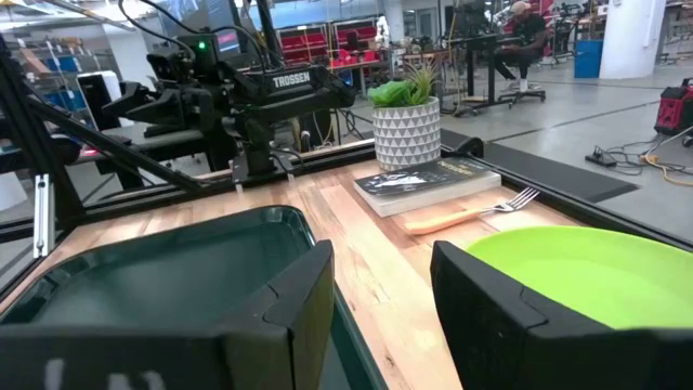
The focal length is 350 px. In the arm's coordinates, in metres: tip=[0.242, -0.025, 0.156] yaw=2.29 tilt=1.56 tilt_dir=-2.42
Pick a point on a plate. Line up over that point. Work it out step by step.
Plate: at (585, 271)
Where the gripper would land: below the image
Error right in the image ≈ 0.208 m
Error up in the image ≈ 0.209 m
Image right, in the arm's axes = (cos(yaw), sin(yaw)) = (cos(2.29), sin(2.29)) = (-0.659, 0.752)
Image up, in the arm's axes = (-sin(yaw), cos(yaw)) = (-0.752, -0.659)
Move = error right * image right + error up * image up = 0.208 * (-0.659, 0.752) + 0.209 * (-0.752, -0.659) = (-0.294, 0.019) m
New position = tip + move = (0.242, -0.025) + (-0.294, 0.019) = (-0.052, -0.006) m
Length of the move = sqrt((-0.294)^2 + 0.019^2) = 0.295 m
Already lined up (within 0.02 m)? 0.295 >= 0.02, so no
